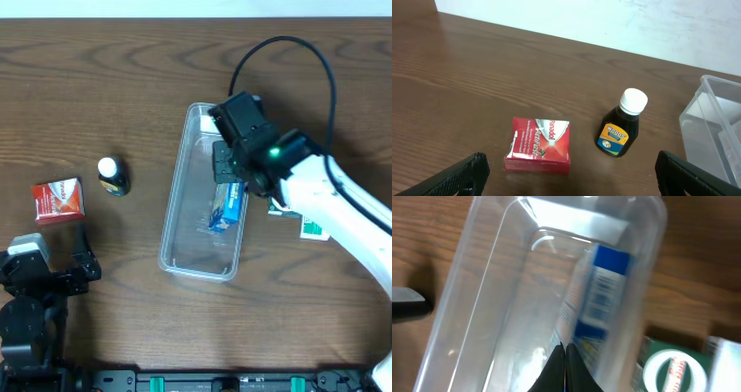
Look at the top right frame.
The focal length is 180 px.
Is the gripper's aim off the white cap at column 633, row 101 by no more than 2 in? No
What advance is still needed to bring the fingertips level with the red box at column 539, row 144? Approximately 4.5 in
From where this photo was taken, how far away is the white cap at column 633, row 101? Approximately 8.4 in
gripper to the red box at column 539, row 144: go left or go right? Left
